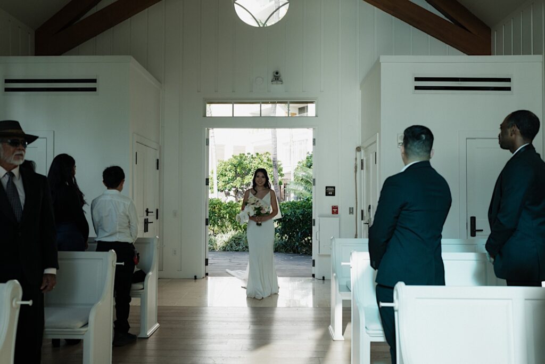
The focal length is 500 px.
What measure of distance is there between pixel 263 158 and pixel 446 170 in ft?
35.1

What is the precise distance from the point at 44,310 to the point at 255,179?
408 centimetres

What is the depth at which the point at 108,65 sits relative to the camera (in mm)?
6922

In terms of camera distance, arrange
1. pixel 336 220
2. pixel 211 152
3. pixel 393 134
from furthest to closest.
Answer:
1. pixel 211 152
2. pixel 336 220
3. pixel 393 134

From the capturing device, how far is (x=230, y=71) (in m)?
8.58

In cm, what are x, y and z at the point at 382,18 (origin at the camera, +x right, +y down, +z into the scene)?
(188, -280, 848)

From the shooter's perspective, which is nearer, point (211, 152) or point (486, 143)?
point (486, 143)

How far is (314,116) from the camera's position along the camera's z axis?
28.0ft

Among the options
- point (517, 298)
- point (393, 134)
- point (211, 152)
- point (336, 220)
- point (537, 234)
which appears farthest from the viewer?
point (211, 152)

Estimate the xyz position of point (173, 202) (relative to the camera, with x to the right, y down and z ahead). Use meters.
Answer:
(-1.71, 0.35, 8.58)

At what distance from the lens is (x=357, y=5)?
8.52 metres

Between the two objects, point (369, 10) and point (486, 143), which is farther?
point (369, 10)

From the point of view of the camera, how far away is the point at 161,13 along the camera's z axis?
8.61 meters

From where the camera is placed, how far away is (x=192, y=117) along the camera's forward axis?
28.2 ft

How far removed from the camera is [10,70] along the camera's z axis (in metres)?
7.00

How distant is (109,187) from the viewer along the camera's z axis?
462cm

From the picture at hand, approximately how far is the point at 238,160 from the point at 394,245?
14.2 meters

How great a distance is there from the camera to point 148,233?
26.2 feet

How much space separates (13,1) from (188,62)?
2755 mm

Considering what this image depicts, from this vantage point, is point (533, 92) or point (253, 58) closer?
point (533, 92)

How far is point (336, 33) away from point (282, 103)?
4.90 feet

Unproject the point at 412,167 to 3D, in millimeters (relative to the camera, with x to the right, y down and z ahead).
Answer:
(766, -78, 2707)

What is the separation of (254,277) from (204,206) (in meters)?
2.04
